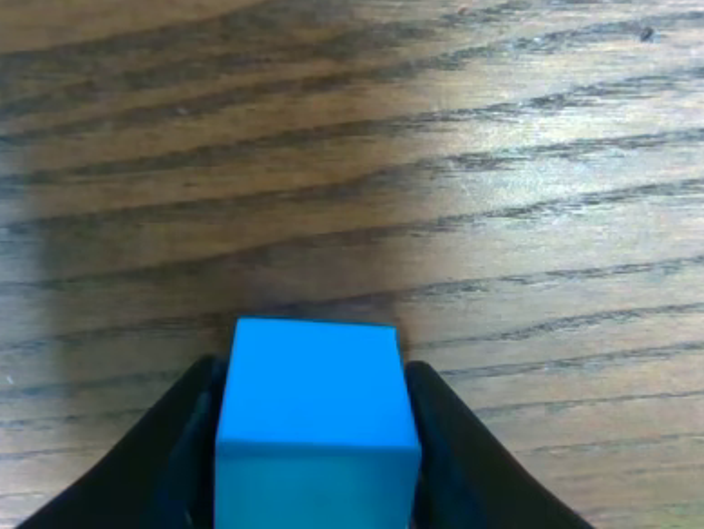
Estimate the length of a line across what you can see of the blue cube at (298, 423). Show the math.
Actual span ~ 2.5 cm
Endpoints: (219, 423), (413, 423)
Apparent span = 413 - 219 = 194 px
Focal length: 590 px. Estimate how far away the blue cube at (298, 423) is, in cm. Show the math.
Distance from the camera = focal length * actual span / apparent span = 590 * 2.5 / 194 = 7.6 cm
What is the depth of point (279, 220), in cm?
8.8
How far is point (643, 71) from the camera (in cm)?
8.1
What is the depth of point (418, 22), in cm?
7.8
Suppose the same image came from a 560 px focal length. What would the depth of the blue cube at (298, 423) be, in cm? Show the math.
Distance from the camera = focal length * actual span / apparent span = 560 * 2.5 / 194 = 7.2 cm
